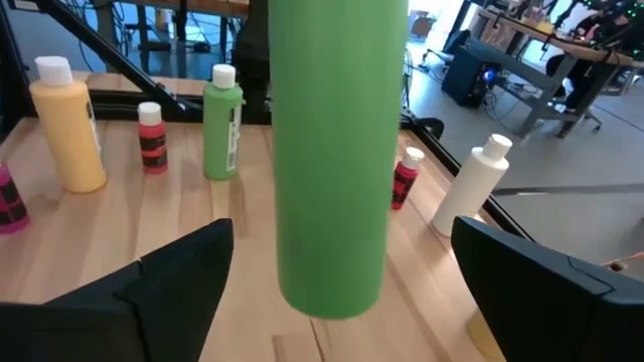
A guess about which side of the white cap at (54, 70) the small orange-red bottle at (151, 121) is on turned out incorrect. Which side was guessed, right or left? left
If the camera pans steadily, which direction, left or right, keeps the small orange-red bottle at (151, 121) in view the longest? left
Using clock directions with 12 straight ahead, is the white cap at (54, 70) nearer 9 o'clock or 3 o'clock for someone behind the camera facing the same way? 9 o'clock
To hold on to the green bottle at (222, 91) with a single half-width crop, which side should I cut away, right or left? right
